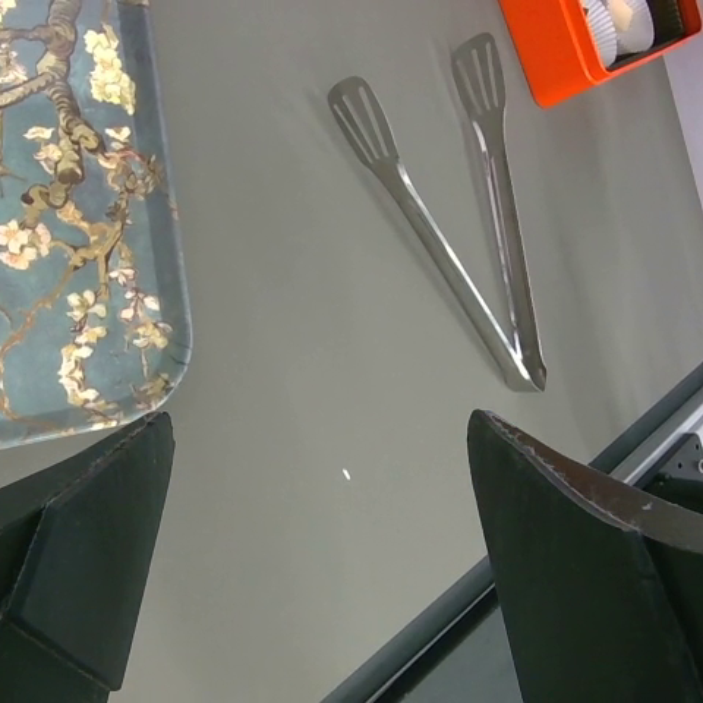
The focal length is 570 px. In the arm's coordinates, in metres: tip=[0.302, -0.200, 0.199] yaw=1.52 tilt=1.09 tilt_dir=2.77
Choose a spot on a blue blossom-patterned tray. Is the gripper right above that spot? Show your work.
Blue blossom-patterned tray: at (12, 299)
Where the gripper would land: (143, 426)
Gap right in the picture ≈ -0.066 m
Gap up in the picture ≈ 0.060 m
Picture right, in the arm's axes = (cos(yaw), sin(yaw)) = (cos(1.52), sin(1.52)) = (0.051, 0.999)
Picture up, in the arm's axes = (-sin(yaw), cos(yaw)) = (-0.999, 0.051)
Move = gap right × picture right + gap up × picture up = -0.066 × (0.051, 0.999) + 0.060 × (-0.999, 0.051) = (-0.063, -0.063) m
Goal = tip + move = (0.302, -0.200) + (-0.063, -0.063) = (0.239, -0.263) m
Distance to move = √((-0.063)² + (-0.063)²) = 0.089 m
Lined up (within 0.02 m)? 0.089 ≥ 0.02, so no
